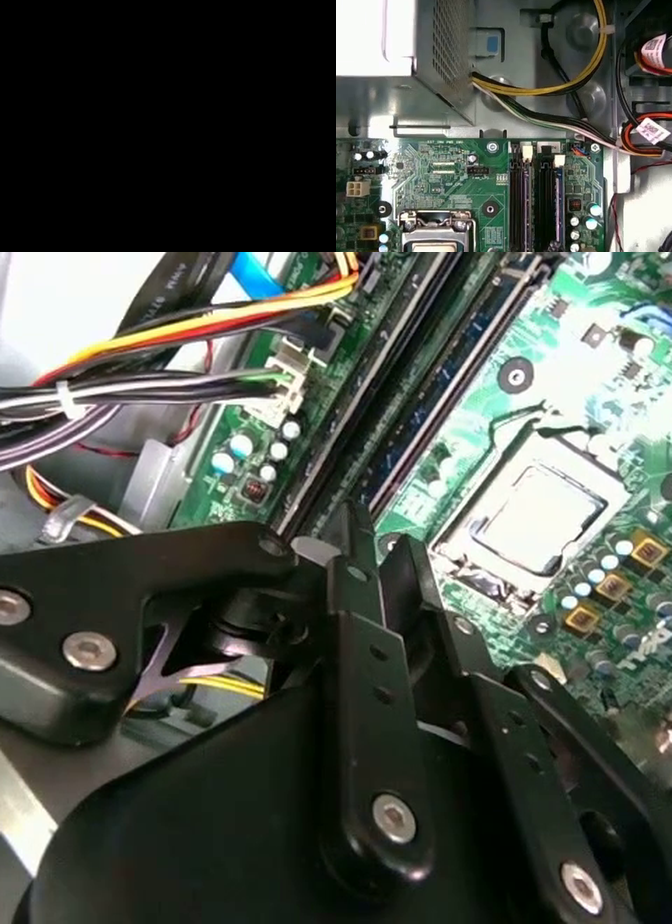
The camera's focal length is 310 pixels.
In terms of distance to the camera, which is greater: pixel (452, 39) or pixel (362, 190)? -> Pixel (362, 190), I'd say.
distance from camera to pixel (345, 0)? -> The depth is 8.1 centimeters.
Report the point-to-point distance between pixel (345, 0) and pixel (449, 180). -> Just about 15.3 centimeters.
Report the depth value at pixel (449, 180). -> About 21.7 centimeters from the camera.
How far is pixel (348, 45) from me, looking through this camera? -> Looks like 8.0 centimeters.
